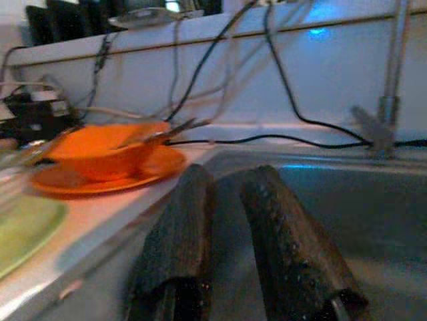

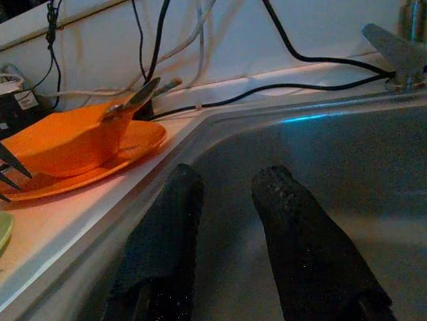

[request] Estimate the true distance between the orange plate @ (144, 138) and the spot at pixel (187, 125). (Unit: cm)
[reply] About 7.4 cm.
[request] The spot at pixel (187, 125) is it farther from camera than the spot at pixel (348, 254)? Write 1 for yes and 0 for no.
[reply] 1
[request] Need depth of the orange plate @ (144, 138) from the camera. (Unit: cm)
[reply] About 35.7 cm.
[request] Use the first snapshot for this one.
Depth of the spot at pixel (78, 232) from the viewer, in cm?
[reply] About 27.2 cm.
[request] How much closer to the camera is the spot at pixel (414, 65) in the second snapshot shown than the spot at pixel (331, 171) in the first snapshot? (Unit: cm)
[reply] 11.2 cm.
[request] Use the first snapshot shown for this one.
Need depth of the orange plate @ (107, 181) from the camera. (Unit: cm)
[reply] About 38.4 cm.
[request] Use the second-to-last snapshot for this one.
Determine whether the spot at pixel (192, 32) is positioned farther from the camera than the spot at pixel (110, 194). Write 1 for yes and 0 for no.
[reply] 1
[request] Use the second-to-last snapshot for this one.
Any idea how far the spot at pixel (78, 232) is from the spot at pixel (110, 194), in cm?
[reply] About 8.8 cm.
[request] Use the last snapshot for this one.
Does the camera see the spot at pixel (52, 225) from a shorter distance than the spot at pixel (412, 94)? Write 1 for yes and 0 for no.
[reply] 1
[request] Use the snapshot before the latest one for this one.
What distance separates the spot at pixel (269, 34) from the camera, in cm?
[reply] About 38.5 cm.
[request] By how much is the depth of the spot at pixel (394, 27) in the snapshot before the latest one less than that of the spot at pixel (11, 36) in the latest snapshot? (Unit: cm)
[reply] 18.8 cm.
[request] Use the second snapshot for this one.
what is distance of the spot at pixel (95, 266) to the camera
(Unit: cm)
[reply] About 17.9 cm.
